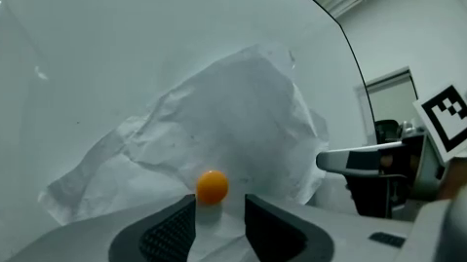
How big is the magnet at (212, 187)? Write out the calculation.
Physical size ≈ 3.1 cm
Opposite edges: (212, 170), (212, 205)
Apparent size = 205 - 170 = 35 px
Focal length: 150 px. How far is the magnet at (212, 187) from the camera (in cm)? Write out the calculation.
Depth = focal length · physical size / apparent size = 150 · 3.1 / 35 = 13.3 cm
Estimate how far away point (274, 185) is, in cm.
15.8
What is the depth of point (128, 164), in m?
0.104
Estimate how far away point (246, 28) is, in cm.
19.7
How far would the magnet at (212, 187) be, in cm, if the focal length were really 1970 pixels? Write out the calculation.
Depth = focal length · physical size / apparent size = 1970 · 3.1 / 35 = 174.5 cm
